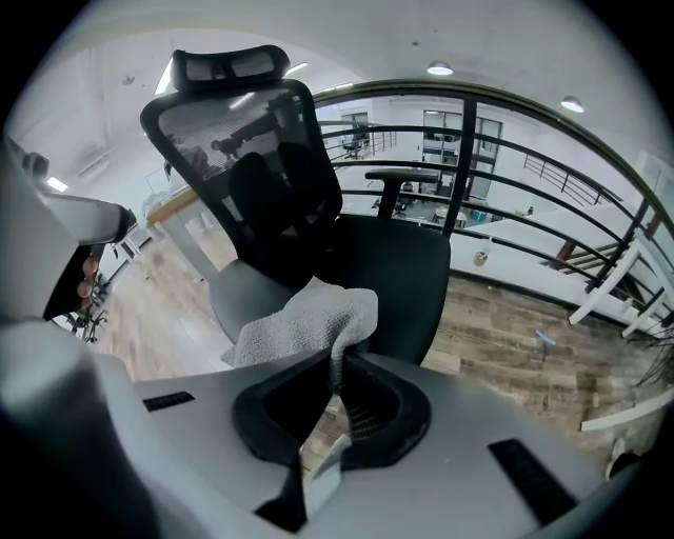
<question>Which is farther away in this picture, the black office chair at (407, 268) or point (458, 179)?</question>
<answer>Point (458, 179)</answer>
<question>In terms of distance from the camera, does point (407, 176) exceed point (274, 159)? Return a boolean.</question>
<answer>True</answer>
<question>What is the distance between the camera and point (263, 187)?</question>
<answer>0.369 metres</answer>
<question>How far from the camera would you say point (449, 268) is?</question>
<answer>0.414 metres</answer>
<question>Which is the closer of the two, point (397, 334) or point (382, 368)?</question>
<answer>Point (382, 368)</answer>
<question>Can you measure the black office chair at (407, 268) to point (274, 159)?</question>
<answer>0.479 metres</answer>
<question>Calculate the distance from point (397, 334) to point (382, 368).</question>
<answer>0.263 metres</answer>
